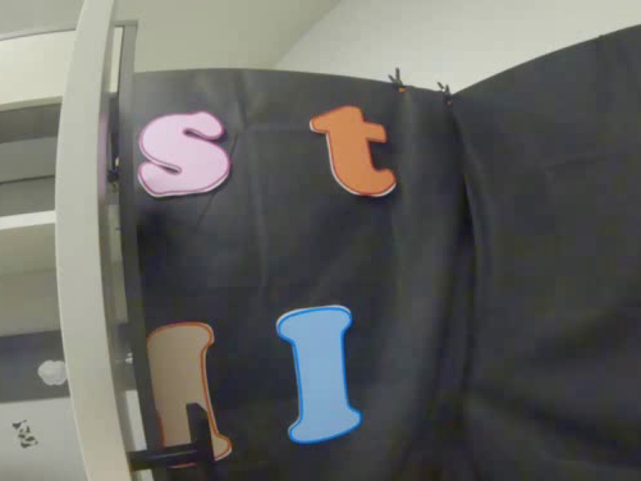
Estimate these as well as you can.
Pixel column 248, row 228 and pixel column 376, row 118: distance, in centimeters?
47.5
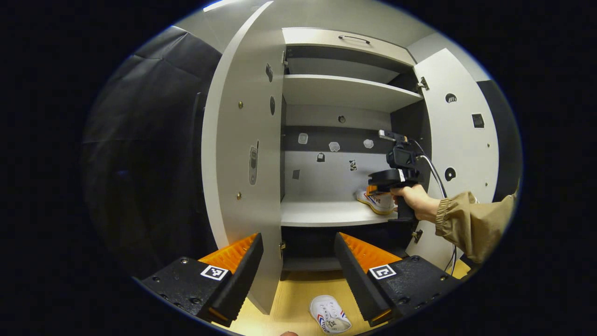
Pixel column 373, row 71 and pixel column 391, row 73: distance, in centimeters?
8.8
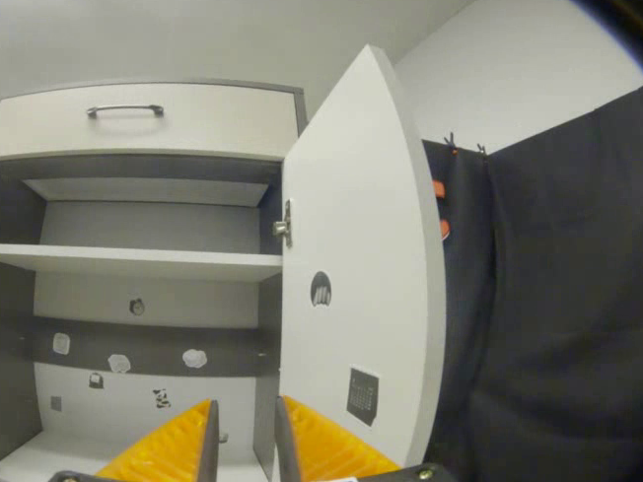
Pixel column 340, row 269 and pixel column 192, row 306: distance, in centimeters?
46.5
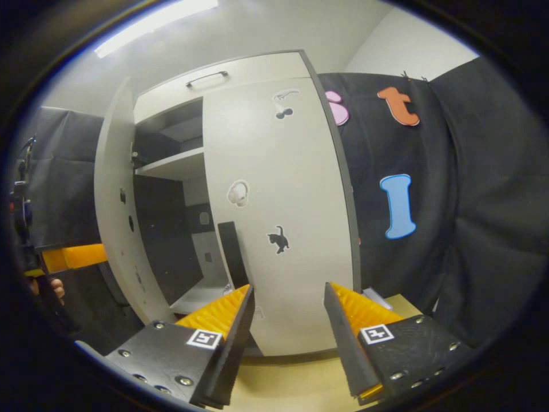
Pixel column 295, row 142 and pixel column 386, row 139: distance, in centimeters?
54.0
